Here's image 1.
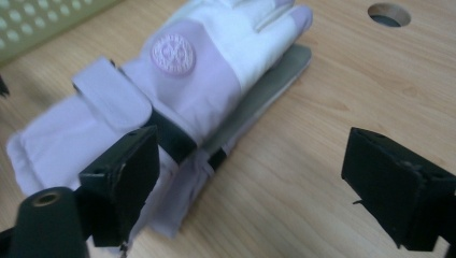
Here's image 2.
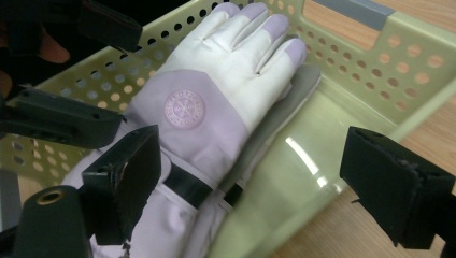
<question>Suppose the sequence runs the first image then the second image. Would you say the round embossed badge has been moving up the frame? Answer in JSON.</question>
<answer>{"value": "no"}</answer>
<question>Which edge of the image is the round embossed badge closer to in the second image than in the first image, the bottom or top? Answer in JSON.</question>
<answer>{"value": "bottom"}</answer>
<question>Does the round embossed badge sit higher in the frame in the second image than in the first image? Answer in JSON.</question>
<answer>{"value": "no"}</answer>
